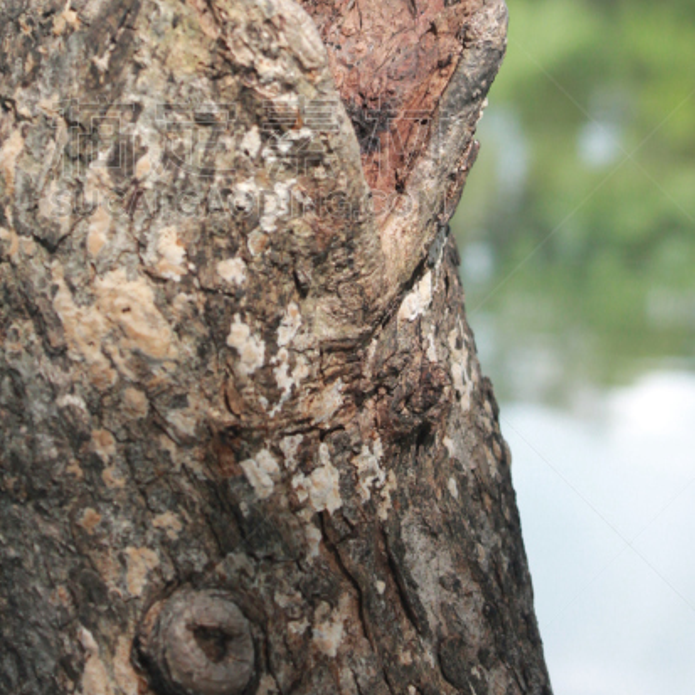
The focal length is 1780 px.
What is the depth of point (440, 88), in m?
0.850
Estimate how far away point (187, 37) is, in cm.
75.7
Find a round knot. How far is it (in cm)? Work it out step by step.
Position in the image: (199, 647)
Endpoints: (157, 604), (244, 689)
Apparent span = √((244 − 157)² + (689 − 604)²) = 122 px
Real span ≈ 5.2 cm
Distance from the camera = focal length × real span / apparent span = 1780 × 5.2 / 122 = 75.9 cm
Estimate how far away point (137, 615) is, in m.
0.769
